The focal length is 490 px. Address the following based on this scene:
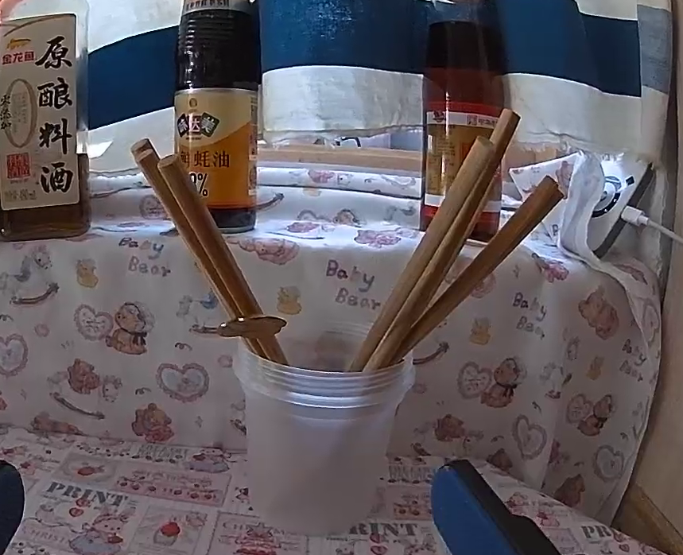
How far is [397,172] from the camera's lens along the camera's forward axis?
453 millimetres

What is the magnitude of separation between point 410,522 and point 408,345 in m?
0.119

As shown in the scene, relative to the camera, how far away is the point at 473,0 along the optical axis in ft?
1.054

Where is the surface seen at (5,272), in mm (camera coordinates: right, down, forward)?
(-226, -8, 276)

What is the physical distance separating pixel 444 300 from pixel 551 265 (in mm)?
143

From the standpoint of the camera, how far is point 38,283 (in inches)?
11.14

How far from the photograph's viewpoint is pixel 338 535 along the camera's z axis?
0.818ft

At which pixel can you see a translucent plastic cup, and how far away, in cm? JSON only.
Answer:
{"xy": [320, 445], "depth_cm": 22.9}

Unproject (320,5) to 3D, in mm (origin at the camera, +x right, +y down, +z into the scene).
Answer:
(-5, -170, 272)

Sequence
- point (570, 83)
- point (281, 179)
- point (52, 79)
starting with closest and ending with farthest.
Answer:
point (52, 79) → point (570, 83) → point (281, 179)

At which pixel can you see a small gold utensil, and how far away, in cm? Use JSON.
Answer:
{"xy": [250, 328], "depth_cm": 20.6}

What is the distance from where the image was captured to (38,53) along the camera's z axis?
0.262 metres

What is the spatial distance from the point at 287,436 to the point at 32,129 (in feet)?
0.856

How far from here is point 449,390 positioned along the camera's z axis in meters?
0.333

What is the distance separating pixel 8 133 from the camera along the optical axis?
26.7 cm

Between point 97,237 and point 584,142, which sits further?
point 584,142

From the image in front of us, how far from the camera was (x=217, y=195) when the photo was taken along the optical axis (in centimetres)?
32.1

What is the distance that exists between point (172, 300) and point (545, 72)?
30.8 cm

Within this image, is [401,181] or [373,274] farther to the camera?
[401,181]
